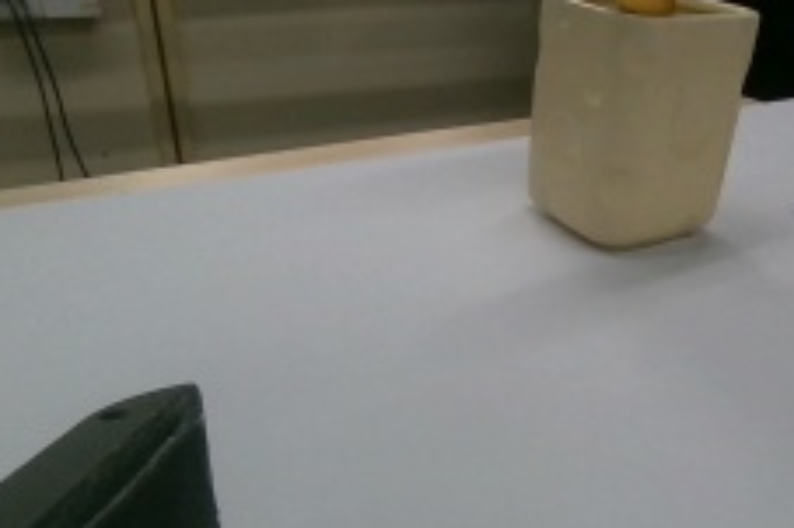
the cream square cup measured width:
98 mm
